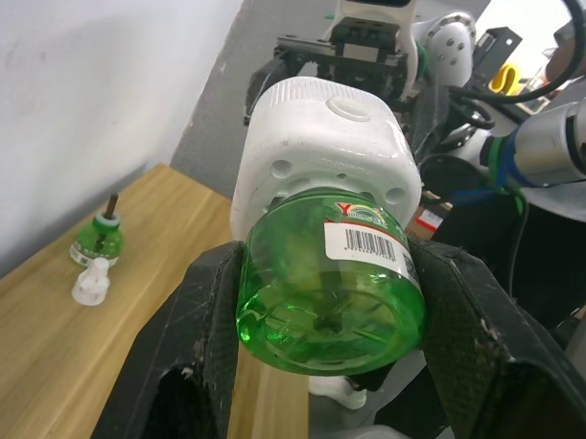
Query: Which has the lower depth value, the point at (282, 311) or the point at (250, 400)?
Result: It's the point at (282, 311).
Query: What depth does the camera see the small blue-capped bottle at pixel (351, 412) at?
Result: I don't see the small blue-capped bottle anywhere in the frame.
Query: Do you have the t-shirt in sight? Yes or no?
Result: no
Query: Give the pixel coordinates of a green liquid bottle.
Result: (328, 299)
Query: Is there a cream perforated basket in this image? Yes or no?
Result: no
